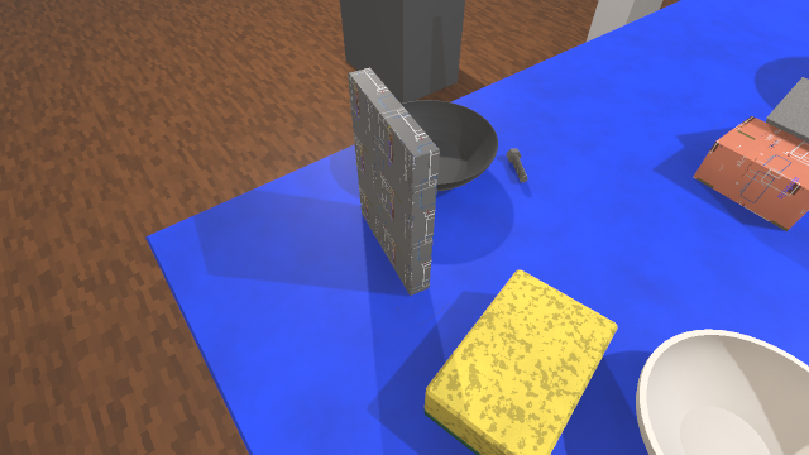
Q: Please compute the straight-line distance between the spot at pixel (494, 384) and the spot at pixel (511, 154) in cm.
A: 24.9
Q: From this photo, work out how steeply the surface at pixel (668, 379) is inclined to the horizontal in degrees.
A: 38
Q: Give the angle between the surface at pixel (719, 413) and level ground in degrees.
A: 2
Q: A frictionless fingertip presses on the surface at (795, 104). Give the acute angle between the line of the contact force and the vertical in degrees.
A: 48
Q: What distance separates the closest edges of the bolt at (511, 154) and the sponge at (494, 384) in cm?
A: 12.7
